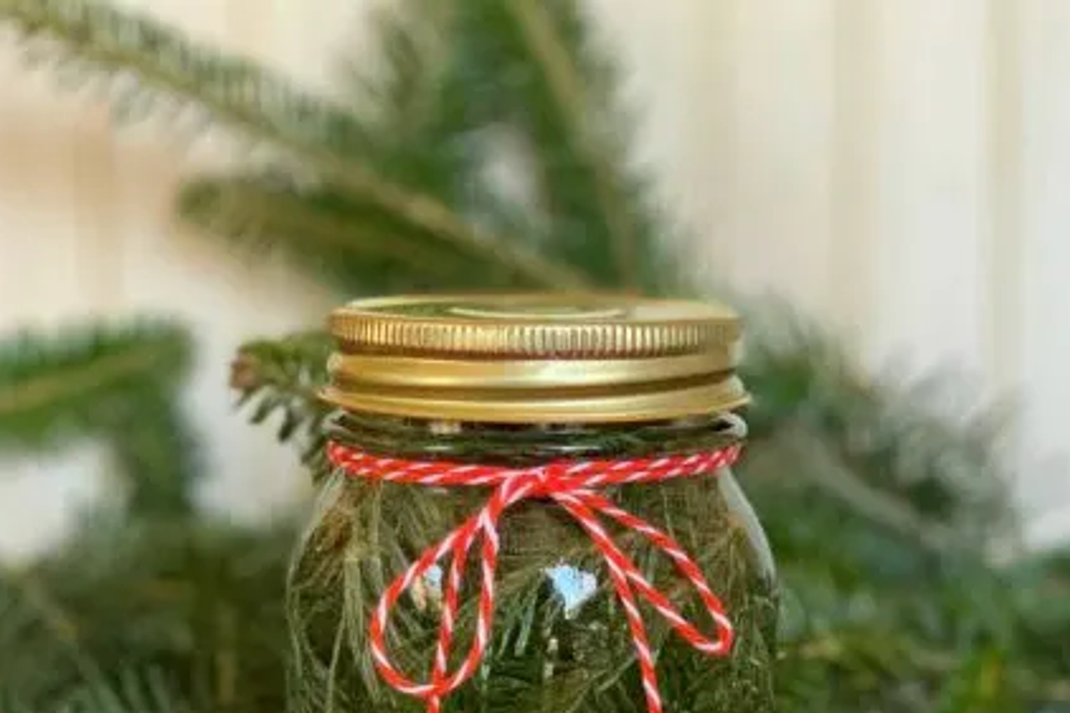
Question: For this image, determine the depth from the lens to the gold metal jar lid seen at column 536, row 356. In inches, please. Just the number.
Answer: 19.9

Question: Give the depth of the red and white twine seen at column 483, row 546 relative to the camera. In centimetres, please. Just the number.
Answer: 51.1

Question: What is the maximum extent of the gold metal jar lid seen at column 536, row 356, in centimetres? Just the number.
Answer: 7.3

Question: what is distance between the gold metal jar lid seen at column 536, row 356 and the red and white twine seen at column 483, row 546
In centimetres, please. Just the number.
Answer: 3.6

